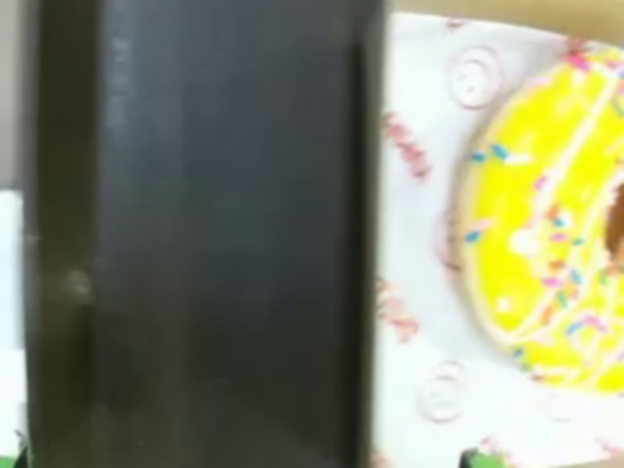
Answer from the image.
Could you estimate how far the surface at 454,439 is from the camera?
Approx. 10.0 in.
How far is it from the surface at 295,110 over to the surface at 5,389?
Approx. 9.5 in.
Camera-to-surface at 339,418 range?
Approx. 9.4 in.
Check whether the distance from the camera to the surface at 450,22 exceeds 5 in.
Yes.
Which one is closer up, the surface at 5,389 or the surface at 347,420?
The surface at 347,420.
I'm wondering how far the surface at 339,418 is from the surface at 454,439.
Approx. 1.8 in.
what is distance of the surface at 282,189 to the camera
Approx. 8.9 in.
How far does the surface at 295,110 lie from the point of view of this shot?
Approx. 8.8 in.
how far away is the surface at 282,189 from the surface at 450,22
Approx. 3.1 in.
